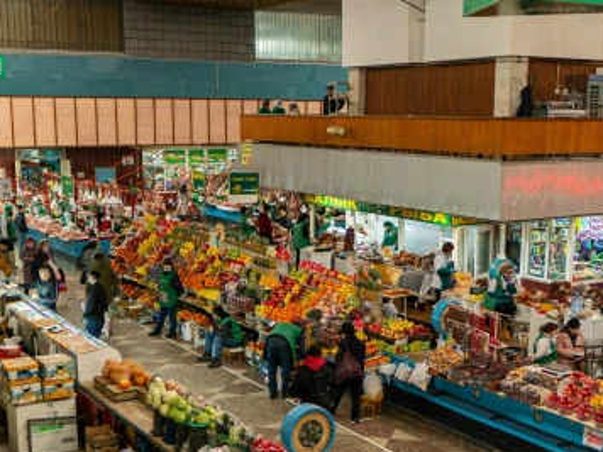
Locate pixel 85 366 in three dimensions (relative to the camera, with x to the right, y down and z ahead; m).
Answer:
(-2.87, 1.88, 11.23)

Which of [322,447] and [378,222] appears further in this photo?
[378,222]

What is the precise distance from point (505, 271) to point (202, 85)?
18.7 metres

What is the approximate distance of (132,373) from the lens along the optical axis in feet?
35.2

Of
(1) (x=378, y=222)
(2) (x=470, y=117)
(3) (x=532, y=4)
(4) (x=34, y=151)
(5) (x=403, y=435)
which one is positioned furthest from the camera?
(4) (x=34, y=151)

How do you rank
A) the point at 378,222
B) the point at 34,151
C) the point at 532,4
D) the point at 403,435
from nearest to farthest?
the point at 532,4 < the point at 403,435 < the point at 378,222 < the point at 34,151

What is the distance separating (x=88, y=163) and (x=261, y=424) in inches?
751

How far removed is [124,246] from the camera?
20458 mm

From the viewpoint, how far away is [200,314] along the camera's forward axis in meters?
16.6

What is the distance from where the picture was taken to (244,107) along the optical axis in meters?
31.2

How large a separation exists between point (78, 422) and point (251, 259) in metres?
6.50

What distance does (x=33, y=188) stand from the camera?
1080 inches

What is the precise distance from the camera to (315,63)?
110ft

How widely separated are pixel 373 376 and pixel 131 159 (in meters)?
18.6

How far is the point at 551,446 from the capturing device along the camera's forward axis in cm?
1005

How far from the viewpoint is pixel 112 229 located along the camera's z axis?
2396cm

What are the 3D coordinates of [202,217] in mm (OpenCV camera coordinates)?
(-2787, -214, 24091)

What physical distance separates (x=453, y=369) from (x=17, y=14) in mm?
20972

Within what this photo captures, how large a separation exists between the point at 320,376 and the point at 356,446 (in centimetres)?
108

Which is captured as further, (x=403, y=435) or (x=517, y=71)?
(x=517, y=71)

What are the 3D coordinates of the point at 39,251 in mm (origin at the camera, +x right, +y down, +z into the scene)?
(-5684, 578, 18637)

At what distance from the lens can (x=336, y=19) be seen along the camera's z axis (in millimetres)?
34170

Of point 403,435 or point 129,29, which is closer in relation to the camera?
point 403,435
